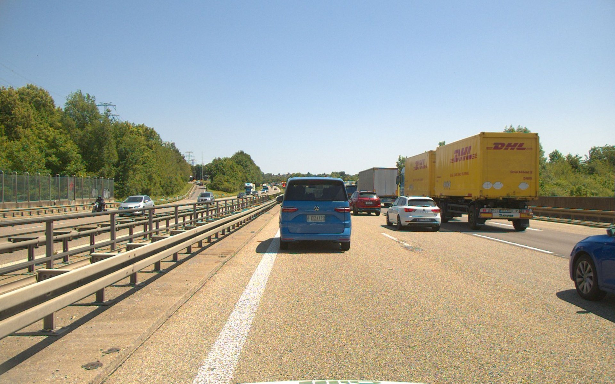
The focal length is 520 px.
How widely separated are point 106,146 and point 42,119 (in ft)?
49.6

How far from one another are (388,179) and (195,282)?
46.3 m

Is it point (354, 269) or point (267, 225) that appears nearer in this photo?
point (354, 269)

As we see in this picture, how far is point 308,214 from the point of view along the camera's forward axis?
1279 cm

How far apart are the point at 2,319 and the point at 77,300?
3.77 ft

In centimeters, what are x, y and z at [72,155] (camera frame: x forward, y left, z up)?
(6026, 2800, 370)

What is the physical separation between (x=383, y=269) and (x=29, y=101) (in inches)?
2981

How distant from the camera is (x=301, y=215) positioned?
12.8 meters

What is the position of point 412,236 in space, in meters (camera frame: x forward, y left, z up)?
(18.02, -3.46, -1.60)

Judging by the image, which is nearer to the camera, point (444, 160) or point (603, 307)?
point (603, 307)

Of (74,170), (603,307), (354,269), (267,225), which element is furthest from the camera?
(74,170)

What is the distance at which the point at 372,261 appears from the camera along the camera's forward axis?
1121cm

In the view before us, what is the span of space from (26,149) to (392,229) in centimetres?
4637

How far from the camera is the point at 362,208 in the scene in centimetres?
3478

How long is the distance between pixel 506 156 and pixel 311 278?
15.6m

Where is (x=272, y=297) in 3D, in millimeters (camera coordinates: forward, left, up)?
(7378, 566, -1471)

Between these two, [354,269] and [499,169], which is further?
[499,169]

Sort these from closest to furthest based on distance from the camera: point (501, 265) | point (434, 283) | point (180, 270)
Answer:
point (434, 283)
point (180, 270)
point (501, 265)

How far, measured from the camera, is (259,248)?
13780mm

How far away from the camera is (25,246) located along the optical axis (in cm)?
878

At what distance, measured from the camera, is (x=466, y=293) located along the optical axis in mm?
7751

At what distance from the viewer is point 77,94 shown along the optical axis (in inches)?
2635

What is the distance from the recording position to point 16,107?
68003 millimetres
